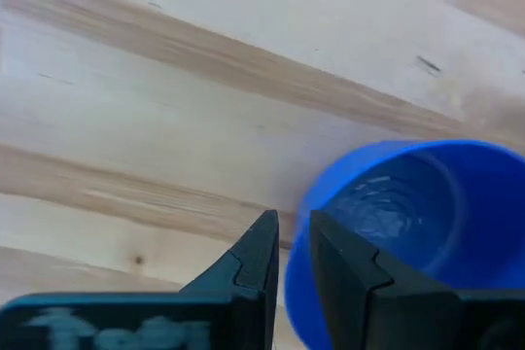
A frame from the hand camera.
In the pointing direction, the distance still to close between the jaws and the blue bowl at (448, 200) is 5 cm.
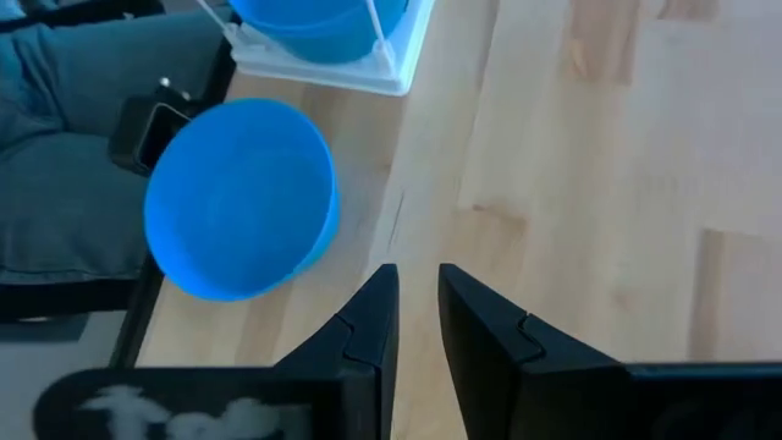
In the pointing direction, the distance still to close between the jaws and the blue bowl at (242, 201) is 16 cm.
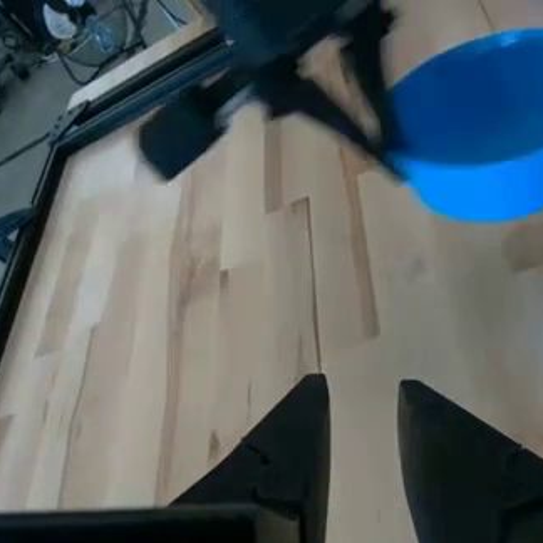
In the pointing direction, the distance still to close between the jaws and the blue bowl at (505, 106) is 21 cm.
